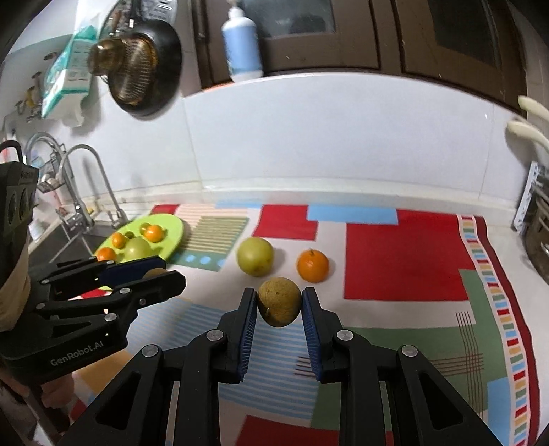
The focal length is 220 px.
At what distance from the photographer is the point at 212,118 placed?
369mm

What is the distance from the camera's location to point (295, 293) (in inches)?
4.41

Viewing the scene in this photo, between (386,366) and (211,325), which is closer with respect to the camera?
(386,366)

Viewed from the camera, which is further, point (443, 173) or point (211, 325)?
point (443, 173)

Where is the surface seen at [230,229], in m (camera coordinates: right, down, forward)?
(-0.077, 0.011, 0.383)

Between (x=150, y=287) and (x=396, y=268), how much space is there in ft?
0.92

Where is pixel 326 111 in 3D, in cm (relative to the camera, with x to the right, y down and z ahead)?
(8.3, -18.1, 31.6)

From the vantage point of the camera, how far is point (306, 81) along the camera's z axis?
295 mm

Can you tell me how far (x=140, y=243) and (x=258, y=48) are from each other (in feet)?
1.29

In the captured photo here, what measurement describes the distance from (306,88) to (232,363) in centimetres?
36.2

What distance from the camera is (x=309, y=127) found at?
0.34m

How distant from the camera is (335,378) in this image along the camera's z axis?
0.203 ft

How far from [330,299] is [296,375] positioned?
0.10m

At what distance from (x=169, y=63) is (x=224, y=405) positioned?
0.51 meters

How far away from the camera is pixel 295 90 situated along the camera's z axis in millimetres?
307

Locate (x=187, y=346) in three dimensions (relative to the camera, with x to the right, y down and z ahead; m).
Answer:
(-0.033, 0.046, 0.068)

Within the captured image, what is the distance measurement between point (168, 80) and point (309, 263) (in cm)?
40.8

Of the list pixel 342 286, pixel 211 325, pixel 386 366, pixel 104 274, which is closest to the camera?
pixel 386 366

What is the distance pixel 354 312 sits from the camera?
21.7 cm

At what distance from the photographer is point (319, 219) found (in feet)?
1.20

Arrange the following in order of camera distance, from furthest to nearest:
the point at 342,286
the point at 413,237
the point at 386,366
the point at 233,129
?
the point at 233,129 > the point at 413,237 > the point at 342,286 > the point at 386,366

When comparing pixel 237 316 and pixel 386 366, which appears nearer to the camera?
pixel 386 366

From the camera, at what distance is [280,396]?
14.9 centimetres
